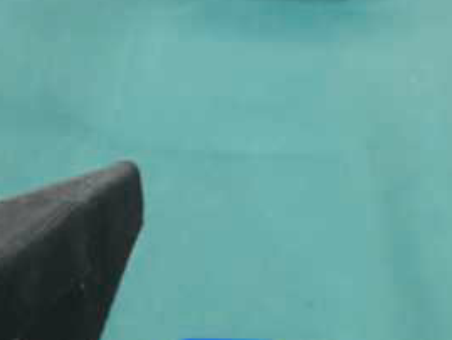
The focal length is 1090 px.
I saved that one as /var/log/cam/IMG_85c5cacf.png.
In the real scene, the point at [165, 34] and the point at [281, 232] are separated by 0.18 meters, point to point.
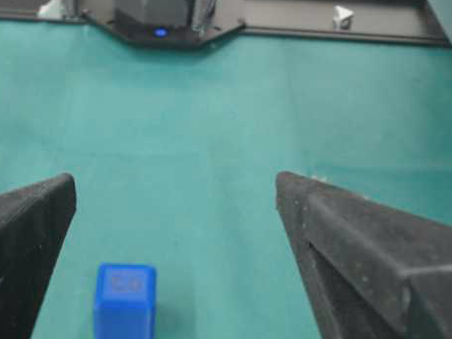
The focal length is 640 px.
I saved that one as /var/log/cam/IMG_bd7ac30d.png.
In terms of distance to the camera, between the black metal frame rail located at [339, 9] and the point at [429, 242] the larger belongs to the black metal frame rail located at [339, 9].
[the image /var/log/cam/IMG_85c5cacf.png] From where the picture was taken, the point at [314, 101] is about 0.63 meters away.
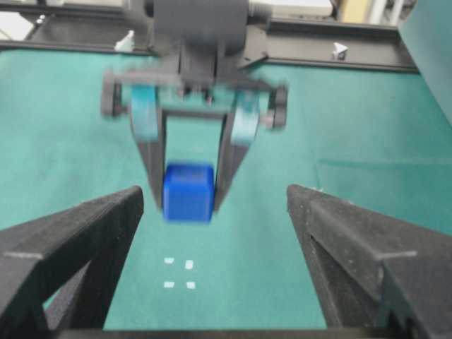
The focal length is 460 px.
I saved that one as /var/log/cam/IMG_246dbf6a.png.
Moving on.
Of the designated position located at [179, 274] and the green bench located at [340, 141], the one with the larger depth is the green bench.
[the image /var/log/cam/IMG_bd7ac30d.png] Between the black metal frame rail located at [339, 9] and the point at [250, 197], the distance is 0.36 meters.
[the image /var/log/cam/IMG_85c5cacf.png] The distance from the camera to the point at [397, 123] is 0.61 meters.
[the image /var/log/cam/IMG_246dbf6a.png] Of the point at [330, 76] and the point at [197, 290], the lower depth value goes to the point at [197, 290].
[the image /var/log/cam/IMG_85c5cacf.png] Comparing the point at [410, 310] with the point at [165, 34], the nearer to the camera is the point at [410, 310].
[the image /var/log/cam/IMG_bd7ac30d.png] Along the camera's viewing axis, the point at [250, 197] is 0.56 meters out.
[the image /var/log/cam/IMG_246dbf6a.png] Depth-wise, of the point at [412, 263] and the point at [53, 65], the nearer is the point at [412, 263].
